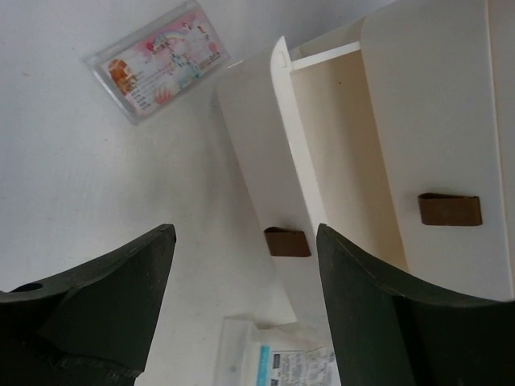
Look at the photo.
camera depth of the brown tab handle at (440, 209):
208 mm.
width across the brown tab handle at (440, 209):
21 mm.
